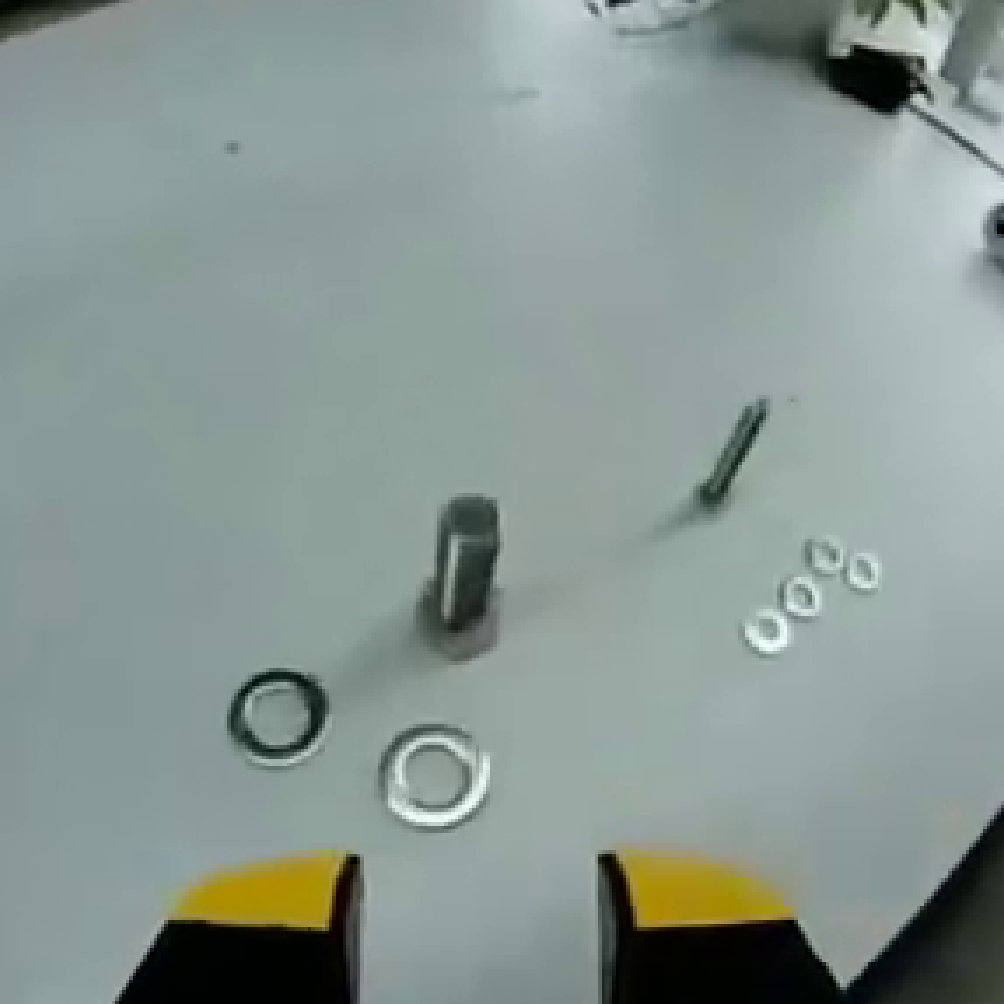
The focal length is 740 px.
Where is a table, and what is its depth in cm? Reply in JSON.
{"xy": [75, 306], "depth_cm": 36.3}
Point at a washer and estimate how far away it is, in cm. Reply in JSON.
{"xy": [439, 778], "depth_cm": 24.0}
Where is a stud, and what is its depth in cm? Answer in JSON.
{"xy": [463, 571], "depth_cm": 22.8}
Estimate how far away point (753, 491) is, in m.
0.318
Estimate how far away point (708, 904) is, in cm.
8.4
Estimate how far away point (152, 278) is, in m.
0.379
